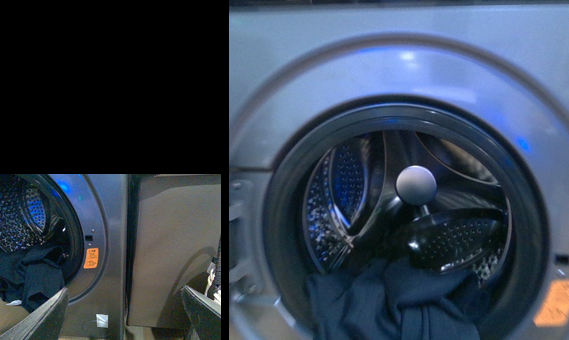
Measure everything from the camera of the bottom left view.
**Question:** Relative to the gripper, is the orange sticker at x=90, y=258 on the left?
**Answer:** yes

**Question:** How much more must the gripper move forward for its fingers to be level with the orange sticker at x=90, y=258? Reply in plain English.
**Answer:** To be level with the orange sticker at x=90, y=258, the gripper must still advance 9.2 inches.

